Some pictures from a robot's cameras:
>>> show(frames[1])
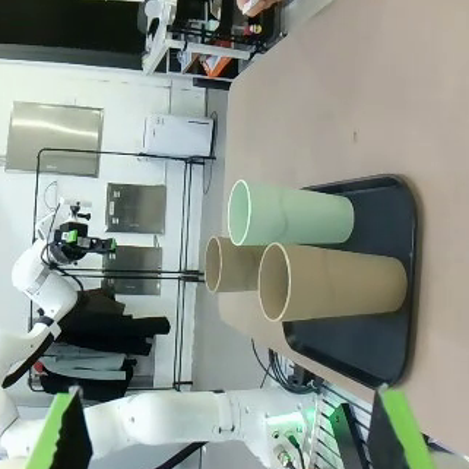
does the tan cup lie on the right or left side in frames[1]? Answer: Right.
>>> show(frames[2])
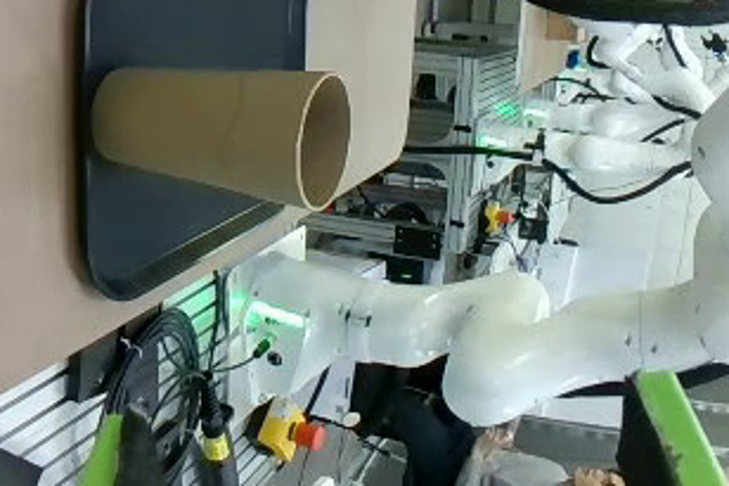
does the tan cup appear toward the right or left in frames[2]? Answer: Left.
